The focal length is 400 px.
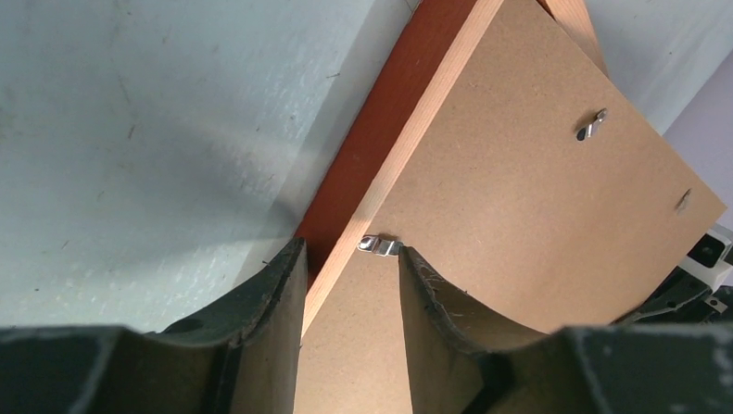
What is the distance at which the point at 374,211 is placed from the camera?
144mm

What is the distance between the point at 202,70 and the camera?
0.093m

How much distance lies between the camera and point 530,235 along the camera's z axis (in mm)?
235

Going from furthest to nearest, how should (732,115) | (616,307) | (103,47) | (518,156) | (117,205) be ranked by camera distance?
(732,115), (616,307), (518,156), (117,205), (103,47)

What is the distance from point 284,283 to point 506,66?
4.89 inches

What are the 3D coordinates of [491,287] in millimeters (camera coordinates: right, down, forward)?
(75, 49, 241)

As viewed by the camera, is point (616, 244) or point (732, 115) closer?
point (616, 244)

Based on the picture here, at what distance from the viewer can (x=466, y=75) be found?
0.497 feet

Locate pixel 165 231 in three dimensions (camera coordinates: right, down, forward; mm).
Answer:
(-58, 7, 113)

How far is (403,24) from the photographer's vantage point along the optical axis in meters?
0.127

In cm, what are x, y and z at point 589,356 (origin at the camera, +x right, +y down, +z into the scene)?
(1.8, 1.2, 3.3)

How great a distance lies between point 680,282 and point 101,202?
0.535m

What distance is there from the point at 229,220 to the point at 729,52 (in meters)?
1.008

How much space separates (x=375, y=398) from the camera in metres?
0.235

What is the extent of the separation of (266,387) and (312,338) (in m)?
0.116

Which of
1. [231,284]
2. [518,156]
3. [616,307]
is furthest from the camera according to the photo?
[616,307]

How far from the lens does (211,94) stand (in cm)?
9.8

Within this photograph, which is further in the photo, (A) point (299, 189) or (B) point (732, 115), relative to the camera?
(B) point (732, 115)

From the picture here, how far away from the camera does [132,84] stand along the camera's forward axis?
84mm

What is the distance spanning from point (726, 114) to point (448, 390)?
0.981 meters

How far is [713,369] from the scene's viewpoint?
0.032 meters

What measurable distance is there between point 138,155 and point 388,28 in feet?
0.267

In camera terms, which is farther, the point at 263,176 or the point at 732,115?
the point at 732,115
